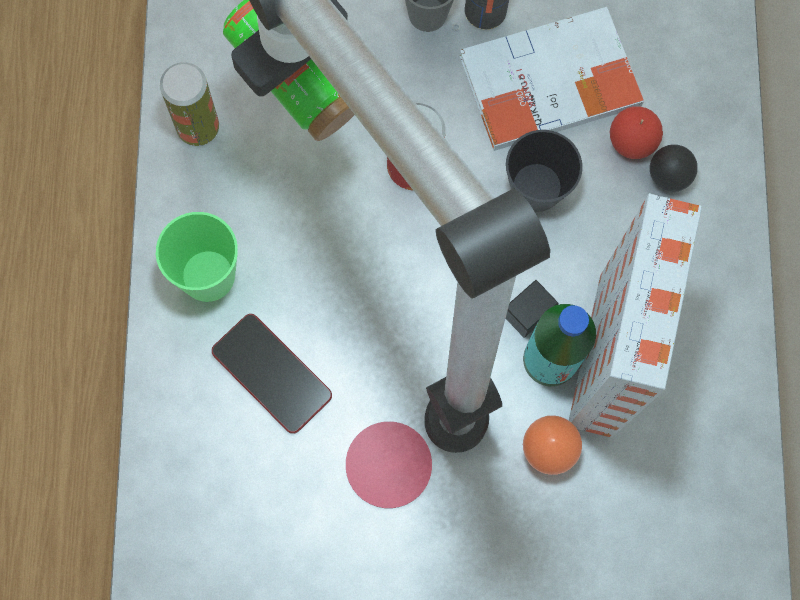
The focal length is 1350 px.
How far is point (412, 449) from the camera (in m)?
1.56
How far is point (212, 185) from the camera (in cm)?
163.7
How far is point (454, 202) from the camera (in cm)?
94.9
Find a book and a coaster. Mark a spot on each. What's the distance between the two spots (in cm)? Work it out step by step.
Book: at (550, 77), depth ≈ 166.0 cm
Coaster: at (388, 464), depth ≈ 155.2 cm
Difference in the image plane ≈ 50.2 cm
Depth difference = 166.0 - 155.2 = 10.8 cm
Total distance = √(difference in the image plane² + depth difference²) = √(50.2² + 10.8²) = 51.3 cm
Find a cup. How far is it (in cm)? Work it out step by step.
Pixel: (198, 255)
Opposite edges: (197, 212), (197, 299)
Span in the image = 299 - 212 = 87 px
Actual span ≈ 9.8 cm
Distance = focal length · actual span / span in the image = 1350 · 9.8 / 87 = 152.1 cm
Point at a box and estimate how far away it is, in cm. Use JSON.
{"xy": [636, 317], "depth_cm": 129.3}
